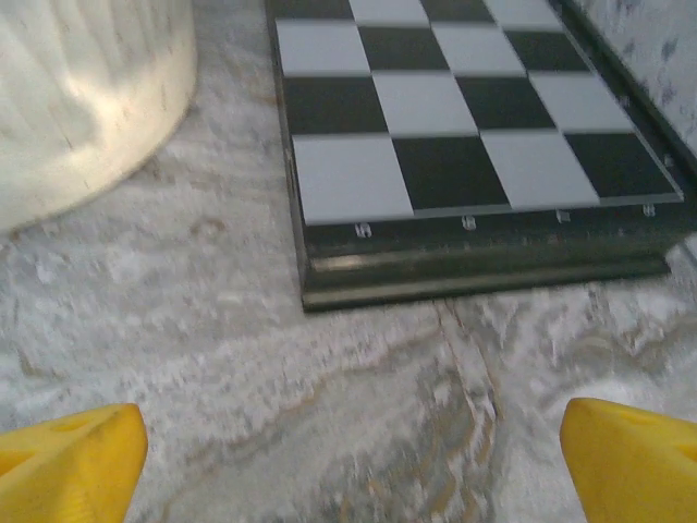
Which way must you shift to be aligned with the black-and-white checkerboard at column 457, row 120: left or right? That's right.
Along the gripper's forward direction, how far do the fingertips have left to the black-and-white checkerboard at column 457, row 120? Approx. 123 millimetres.
